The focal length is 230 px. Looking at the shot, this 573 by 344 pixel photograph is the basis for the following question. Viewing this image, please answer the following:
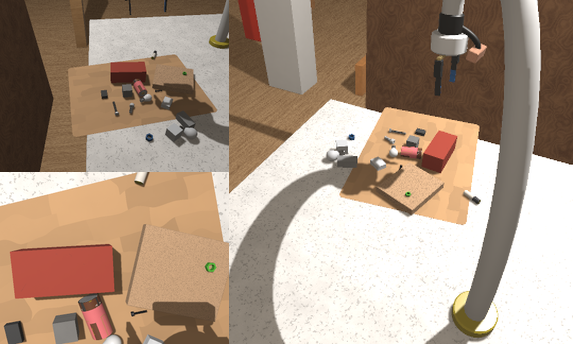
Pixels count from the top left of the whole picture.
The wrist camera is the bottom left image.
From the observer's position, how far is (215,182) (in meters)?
0.350

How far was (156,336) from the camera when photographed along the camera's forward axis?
14.48 inches

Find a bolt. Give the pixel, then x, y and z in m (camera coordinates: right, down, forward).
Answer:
(137, 313), at (0.037, 0.086, 0.354)

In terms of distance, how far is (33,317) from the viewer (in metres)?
0.343

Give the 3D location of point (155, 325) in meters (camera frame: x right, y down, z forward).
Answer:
(0.066, 0.109, 0.366)

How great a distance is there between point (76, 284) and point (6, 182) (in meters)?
0.177

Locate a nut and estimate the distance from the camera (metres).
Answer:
(212, 268), 0.340 metres

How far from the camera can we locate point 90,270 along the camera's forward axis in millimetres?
293

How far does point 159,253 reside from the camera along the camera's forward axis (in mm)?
332

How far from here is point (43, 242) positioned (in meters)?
0.332

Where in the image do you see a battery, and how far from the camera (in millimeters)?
[95, 316], 319 millimeters

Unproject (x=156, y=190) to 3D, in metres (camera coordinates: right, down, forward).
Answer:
(0.062, -0.100, 0.342)

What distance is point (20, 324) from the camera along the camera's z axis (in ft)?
1.106

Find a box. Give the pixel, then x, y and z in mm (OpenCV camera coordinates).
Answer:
[179, 273], at (96, 23, 338)

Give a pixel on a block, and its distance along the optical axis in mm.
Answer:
(62, 271), 289 mm

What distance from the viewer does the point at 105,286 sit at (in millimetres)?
297

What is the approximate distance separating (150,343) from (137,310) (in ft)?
0.180

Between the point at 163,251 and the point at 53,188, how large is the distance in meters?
0.183
